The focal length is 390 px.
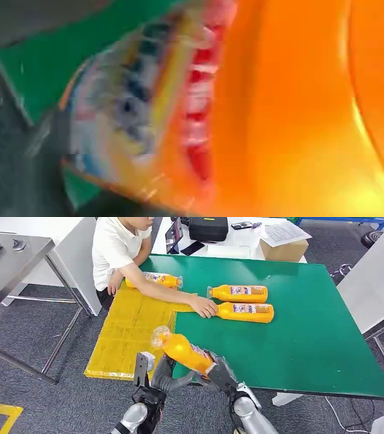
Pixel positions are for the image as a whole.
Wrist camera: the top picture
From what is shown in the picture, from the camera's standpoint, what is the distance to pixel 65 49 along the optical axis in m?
0.265

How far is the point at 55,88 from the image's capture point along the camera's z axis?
0.886ft

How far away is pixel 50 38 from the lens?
255mm

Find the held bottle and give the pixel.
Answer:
(358, 79)

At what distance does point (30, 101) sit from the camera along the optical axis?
0.261 m
